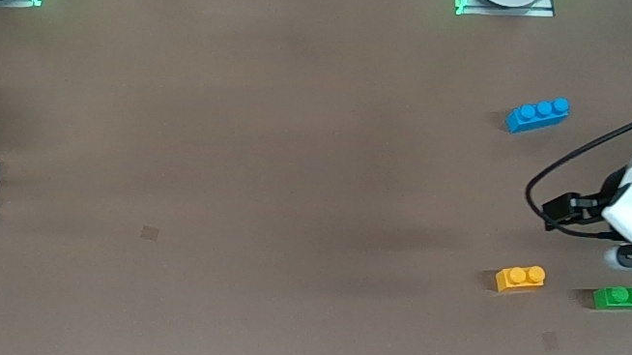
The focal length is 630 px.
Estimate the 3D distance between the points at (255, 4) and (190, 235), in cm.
49.4
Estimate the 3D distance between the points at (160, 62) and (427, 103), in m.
0.517
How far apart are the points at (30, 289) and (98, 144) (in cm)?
29.0
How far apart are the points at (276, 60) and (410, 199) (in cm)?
37.2
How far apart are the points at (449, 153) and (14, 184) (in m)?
0.797
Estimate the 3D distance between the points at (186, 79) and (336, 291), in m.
0.493
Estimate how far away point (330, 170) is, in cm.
115.4
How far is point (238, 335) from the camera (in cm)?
105.4
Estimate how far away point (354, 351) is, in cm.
104.4
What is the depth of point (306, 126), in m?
1.180
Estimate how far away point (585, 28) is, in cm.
124.7
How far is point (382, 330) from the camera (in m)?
1.054
